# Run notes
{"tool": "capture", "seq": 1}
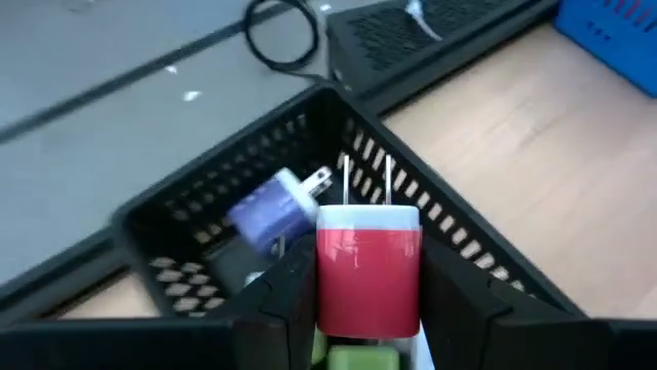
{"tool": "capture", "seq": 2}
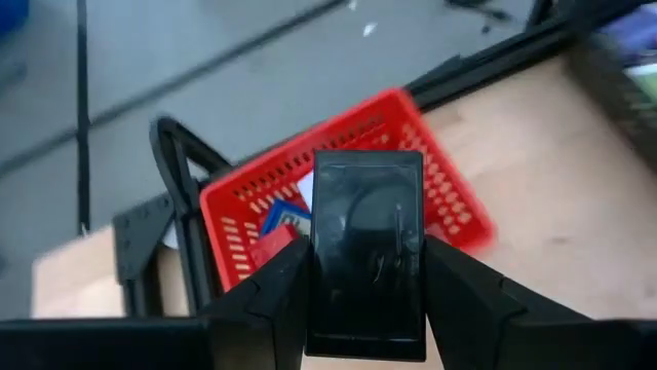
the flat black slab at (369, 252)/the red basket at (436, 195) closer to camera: The flat black slab.
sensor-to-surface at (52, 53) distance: 174.8 cm.
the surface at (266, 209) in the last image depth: 24.9 cm.
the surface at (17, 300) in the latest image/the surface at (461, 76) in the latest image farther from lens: The surface at (17, 300) in the latest image.
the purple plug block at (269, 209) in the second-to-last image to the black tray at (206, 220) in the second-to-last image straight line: 3.3 cm.
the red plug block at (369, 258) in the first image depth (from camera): 8.2 cm.
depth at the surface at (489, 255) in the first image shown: 13.1 cm.
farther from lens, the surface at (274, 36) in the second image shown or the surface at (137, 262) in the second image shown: The surface at (274, 36) in the second image shown.
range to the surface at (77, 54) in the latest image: 169.7 cm.
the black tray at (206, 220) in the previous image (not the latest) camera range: 15.3 cm.
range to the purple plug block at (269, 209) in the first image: 14.4 cm.
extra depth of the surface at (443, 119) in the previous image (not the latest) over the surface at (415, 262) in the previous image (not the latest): 11.6 cm.
